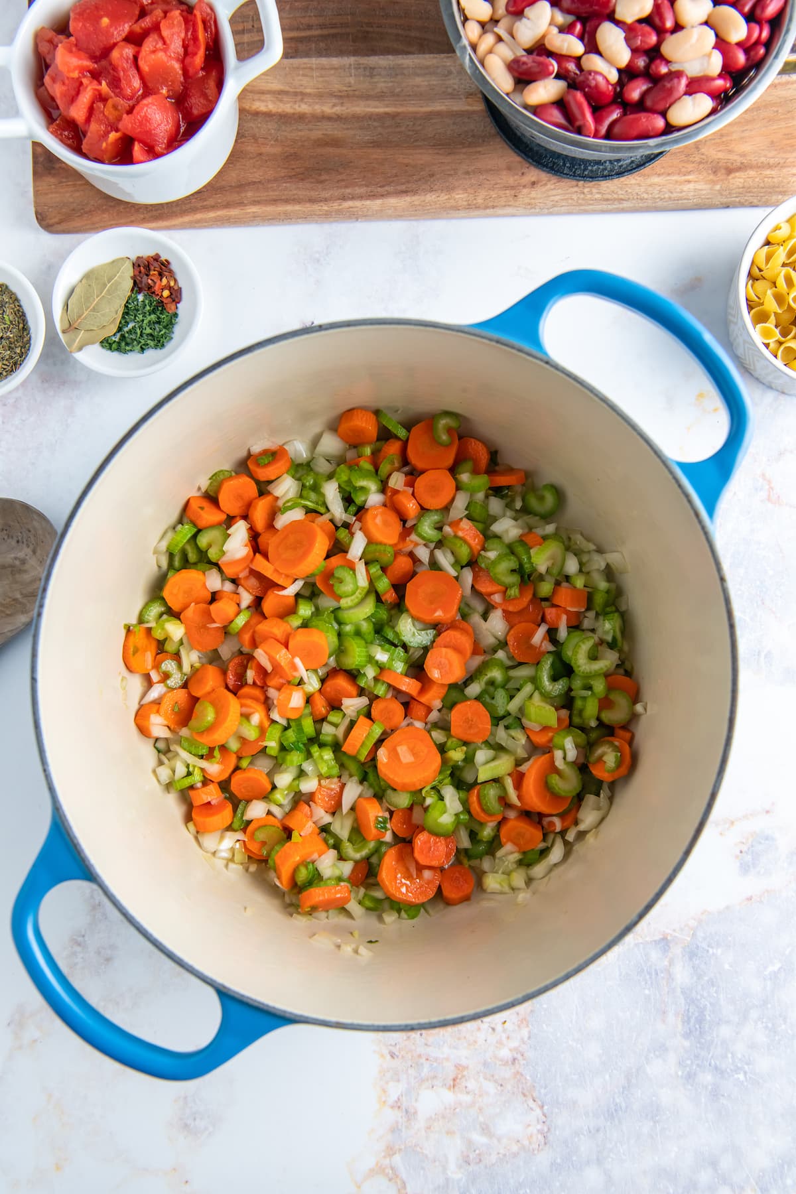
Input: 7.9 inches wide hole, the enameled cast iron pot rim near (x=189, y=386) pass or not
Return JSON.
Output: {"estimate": false}
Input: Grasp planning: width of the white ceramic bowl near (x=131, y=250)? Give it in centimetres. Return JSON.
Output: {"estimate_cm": 7.1}
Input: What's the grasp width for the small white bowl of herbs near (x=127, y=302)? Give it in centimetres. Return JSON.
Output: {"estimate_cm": 7.2}
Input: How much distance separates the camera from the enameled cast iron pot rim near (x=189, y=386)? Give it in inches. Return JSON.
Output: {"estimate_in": 17.4}
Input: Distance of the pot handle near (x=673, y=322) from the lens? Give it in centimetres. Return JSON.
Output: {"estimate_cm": 45.1}
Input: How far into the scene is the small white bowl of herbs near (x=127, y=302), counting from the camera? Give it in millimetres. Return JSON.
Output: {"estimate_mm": 539}
